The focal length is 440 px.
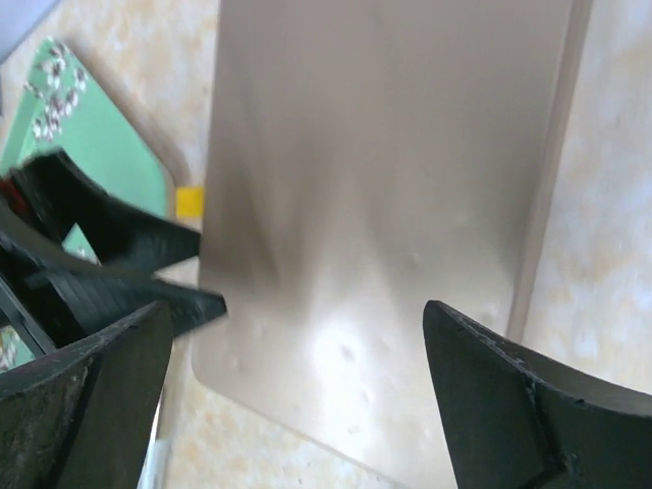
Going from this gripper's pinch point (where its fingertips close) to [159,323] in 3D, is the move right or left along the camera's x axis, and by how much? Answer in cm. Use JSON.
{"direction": "left", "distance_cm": 4.0}

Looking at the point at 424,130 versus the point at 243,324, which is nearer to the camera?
the point at 424,130

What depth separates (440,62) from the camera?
0.210 meters

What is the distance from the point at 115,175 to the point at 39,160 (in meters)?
0.200

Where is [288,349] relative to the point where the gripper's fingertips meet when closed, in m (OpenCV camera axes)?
(-0.013, 0.041, 0.113)

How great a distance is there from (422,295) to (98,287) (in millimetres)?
156

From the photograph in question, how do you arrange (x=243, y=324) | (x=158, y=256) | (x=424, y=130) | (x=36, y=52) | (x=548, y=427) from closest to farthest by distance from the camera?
(x=548, y=427)
(x=424, y=130)
(x=243, y=324)
(x=158, y=256)
(x=36, y=52)

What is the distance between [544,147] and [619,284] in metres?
0.099

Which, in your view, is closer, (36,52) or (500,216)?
(500,216)

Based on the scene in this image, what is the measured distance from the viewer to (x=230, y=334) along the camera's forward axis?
0.939ft

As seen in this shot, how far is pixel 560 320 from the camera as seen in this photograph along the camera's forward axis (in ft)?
0.817

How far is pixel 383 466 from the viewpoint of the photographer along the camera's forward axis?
230mm

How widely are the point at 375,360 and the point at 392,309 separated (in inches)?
1.15

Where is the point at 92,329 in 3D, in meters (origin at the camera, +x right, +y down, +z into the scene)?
(-0.115, 0.042, 0.212)

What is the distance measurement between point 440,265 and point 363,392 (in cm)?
8.1

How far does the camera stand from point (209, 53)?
385 mm

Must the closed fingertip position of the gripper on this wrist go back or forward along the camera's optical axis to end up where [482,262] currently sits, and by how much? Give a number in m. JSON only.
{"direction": "forward", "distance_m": 0.055}

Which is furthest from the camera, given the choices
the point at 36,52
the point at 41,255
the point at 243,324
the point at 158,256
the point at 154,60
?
the point at 36,52

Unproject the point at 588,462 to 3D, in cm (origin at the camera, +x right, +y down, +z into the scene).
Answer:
(3.8, 3.1, 6.4)

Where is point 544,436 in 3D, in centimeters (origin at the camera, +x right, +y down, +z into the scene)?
(3.7, 3.3, 7.5)

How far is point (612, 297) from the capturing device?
236 millimetres

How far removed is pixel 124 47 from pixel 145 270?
0.277 m

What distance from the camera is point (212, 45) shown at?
1.254 ft

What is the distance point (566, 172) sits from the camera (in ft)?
0.806

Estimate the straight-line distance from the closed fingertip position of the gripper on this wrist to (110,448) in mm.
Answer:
69

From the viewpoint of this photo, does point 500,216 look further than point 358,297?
No

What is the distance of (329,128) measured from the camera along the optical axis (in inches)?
9.55
